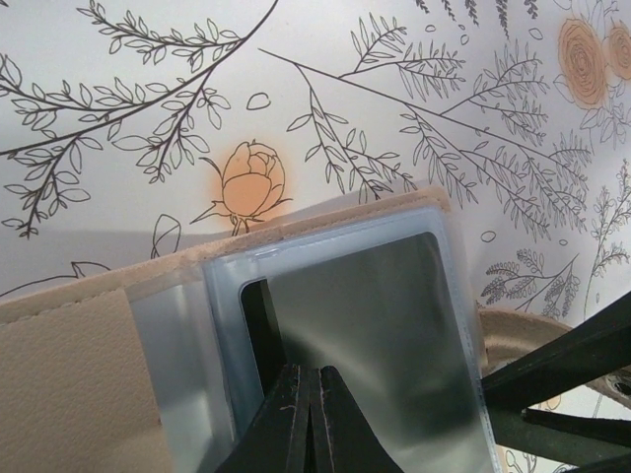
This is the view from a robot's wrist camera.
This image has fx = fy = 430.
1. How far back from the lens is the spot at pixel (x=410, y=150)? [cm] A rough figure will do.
13
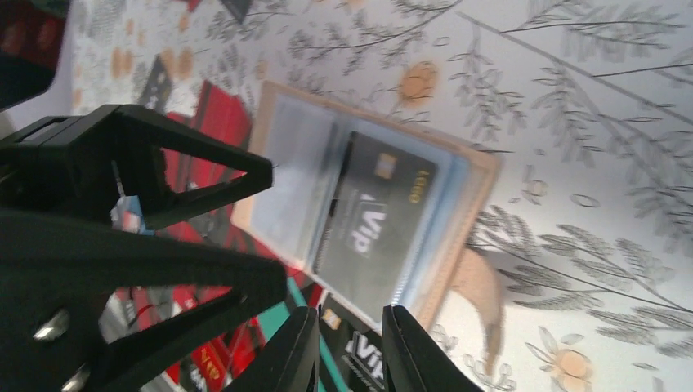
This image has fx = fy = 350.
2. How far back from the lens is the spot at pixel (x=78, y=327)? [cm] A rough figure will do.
10
